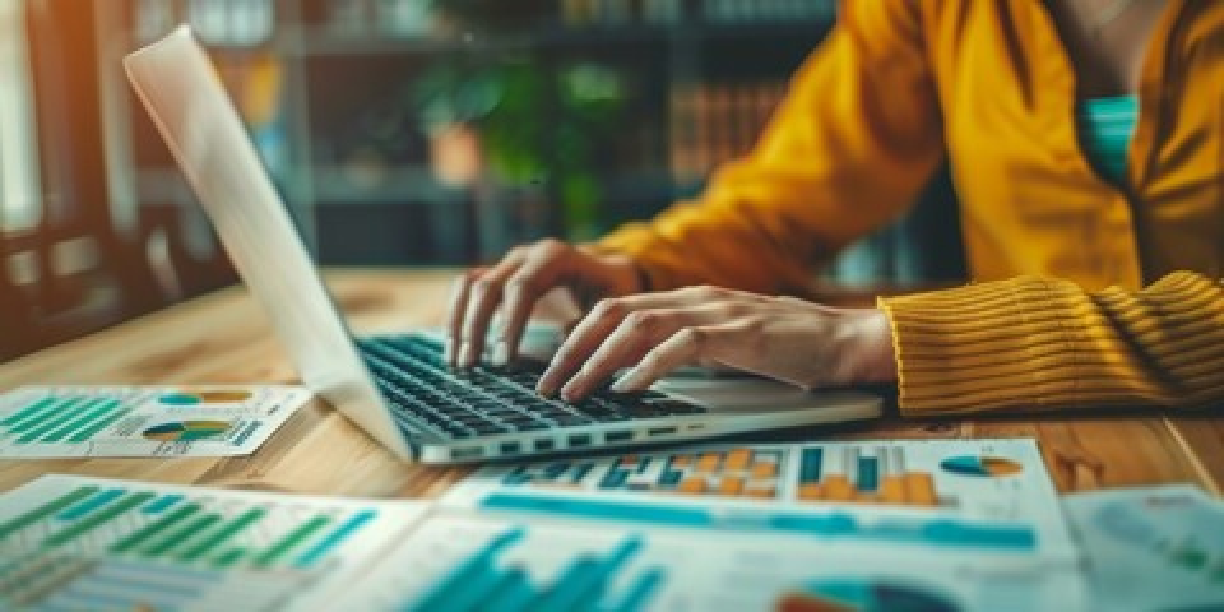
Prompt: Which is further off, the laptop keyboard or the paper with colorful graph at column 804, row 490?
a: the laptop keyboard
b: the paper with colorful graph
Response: a: the laptop keyboard

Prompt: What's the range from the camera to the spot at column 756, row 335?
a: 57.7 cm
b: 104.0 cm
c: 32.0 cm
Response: b: 104.0 cm

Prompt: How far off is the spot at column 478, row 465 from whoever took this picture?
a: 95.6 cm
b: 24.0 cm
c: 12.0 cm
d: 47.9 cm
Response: a: 95.6 cm

